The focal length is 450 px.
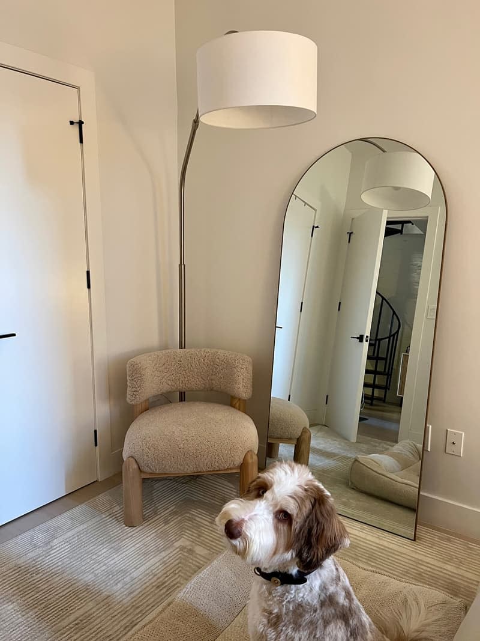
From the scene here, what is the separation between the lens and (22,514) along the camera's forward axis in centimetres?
227

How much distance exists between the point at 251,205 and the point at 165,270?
69cm

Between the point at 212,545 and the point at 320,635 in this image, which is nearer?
the point at 320,635

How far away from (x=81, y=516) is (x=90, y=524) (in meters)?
0.09

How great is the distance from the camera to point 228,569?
1.88m

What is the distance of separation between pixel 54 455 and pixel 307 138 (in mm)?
2135

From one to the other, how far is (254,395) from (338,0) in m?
2.12

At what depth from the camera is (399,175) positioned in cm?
210

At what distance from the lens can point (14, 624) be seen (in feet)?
5.30

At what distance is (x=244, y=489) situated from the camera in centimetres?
212

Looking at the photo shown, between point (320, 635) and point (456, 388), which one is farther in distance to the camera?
point (456, 388)

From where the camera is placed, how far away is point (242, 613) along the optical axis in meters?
1.66

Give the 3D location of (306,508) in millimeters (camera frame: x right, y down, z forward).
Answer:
(163, 458, 1098)

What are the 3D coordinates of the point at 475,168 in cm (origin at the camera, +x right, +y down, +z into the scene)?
(102, -66, 196)

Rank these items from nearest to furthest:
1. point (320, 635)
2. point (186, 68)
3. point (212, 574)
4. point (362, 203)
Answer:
point (320, 635) → point (212, 574) → point (362, 203) → point (186, 68)

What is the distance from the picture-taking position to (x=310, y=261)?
7.84 ft

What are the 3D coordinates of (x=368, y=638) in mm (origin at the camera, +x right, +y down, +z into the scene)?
(321, 792, 1122)

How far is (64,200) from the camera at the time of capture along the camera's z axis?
2.24 metres

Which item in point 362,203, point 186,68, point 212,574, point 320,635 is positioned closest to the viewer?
point 320,635

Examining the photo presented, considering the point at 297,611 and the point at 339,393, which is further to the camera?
the point at 339,393

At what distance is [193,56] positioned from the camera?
8.72 feet

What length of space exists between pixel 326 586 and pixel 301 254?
5.36ft

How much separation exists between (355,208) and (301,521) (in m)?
1.60
